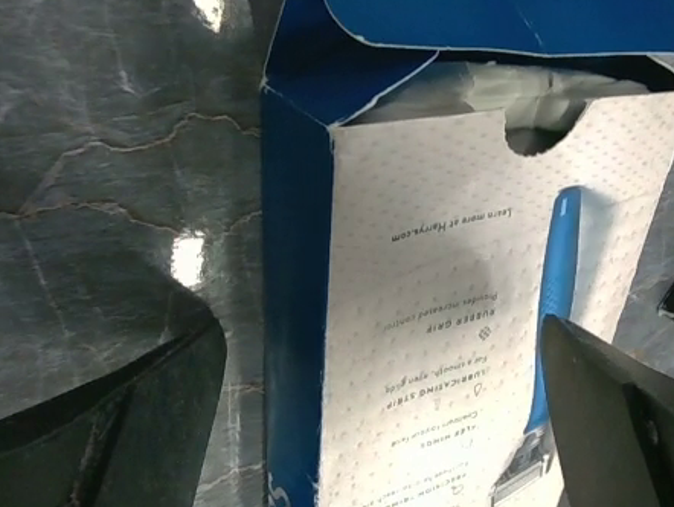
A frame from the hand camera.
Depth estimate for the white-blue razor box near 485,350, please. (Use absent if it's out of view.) about 158 mm
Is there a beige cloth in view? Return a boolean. false
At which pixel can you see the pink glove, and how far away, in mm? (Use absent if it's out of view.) absent
